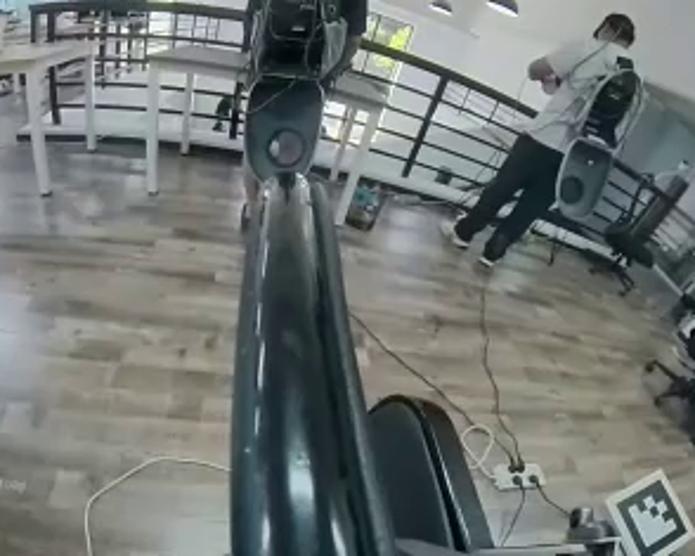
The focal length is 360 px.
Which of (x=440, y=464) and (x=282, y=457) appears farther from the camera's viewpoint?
(x=440, y=464)

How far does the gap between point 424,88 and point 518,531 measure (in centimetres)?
280.9

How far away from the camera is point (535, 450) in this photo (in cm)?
122.4

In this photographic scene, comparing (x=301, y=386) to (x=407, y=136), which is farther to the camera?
(x=407, y=136)

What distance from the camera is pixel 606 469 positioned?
1.240 m

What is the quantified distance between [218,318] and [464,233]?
1822 mm

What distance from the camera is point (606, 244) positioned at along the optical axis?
11.414ft

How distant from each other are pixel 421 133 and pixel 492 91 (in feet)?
2.071

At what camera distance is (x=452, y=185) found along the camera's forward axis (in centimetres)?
308.1

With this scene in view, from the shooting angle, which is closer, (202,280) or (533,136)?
(202,280)

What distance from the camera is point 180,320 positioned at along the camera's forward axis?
1.250 m

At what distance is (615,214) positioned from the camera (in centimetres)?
335.9

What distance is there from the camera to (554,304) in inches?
90.87

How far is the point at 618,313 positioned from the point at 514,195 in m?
1.525

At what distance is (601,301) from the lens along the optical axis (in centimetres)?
268.9

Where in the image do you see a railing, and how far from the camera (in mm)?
(419, 100), 2649 mm

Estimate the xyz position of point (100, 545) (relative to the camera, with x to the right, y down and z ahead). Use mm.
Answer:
(-614, 612, 595)

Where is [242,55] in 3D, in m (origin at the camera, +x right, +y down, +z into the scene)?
(-0.562, -1.253, 1.878)
